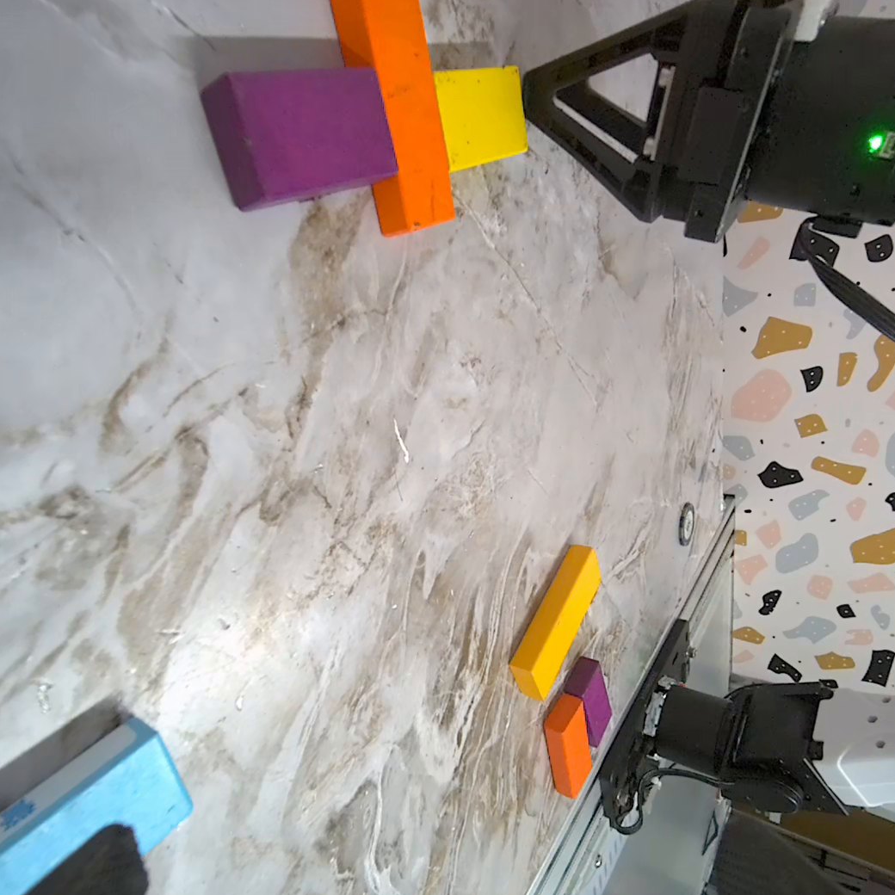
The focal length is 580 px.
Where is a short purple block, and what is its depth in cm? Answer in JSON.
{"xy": [299, 126], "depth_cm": 16.6}
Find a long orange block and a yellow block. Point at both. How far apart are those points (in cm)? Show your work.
Long orange block: at (563, 725), depth: about 36.7 cm
Yellow block: at (540, 657), depth: about 32.2 cm
Gap across the image: about 5.5 cm
Depth gap = 36.7 - 32.2 = 4.5 cm
Distance = sqrt(gap across the image^2 + depth gap^2) = sqrt(5.5^2 + 4.5^2) = 7.1 cm
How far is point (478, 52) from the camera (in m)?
0.245
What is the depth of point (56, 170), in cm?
13.4
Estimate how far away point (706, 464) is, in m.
0.598
